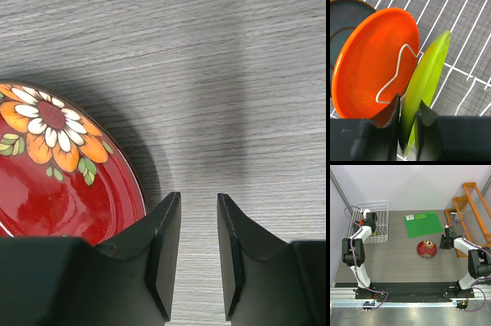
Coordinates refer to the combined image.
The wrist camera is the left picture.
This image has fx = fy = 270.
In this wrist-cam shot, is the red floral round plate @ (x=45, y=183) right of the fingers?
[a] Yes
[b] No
b

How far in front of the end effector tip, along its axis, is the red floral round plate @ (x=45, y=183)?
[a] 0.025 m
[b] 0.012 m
a

